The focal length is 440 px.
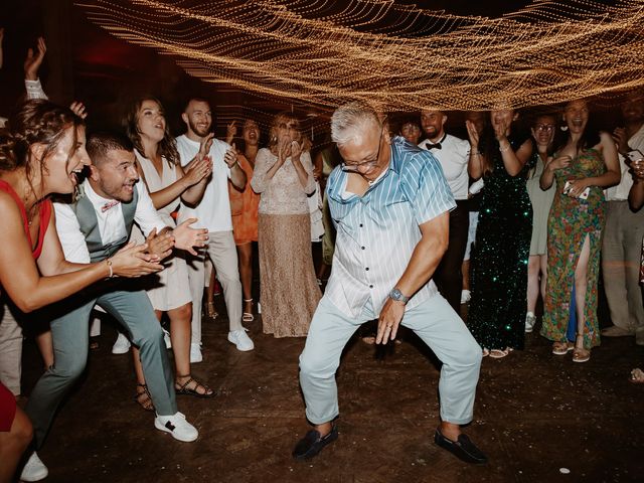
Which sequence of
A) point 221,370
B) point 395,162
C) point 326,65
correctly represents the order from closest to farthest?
point 395,162
point 221,370
point 326,65

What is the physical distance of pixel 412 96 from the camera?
11344mm

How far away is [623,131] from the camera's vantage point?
167 inches

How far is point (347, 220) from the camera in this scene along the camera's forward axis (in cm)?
251

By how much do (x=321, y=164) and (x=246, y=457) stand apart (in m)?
4.20

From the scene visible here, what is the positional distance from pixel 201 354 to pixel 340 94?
769 centimetres

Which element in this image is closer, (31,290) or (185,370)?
(31,290)

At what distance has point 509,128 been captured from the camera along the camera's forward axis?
11.9 feet

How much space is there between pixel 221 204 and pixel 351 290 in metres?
1.95

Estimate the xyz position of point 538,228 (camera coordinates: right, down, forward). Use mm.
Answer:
(2150, -125, 4336)

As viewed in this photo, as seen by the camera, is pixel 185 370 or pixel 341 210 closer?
pixel 341 210

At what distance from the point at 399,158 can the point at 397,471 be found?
70.6 inches

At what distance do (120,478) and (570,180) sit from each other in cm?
404

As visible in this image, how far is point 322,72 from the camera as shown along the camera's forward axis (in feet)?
37.4

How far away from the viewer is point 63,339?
2.46 meters

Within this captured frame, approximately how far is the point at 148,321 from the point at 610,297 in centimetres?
437

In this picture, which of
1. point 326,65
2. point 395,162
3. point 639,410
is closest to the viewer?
point 395,162

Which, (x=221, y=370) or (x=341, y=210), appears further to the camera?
(x=221, y=370)

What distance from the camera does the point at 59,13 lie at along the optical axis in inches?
304

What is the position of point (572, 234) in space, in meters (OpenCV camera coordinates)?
(2.22, -0.06, 3.88)

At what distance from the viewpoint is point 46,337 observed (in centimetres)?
343

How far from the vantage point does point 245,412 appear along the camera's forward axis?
3.19 meters

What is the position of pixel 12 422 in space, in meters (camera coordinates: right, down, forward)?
(-1.32, 0.77, 1.87)
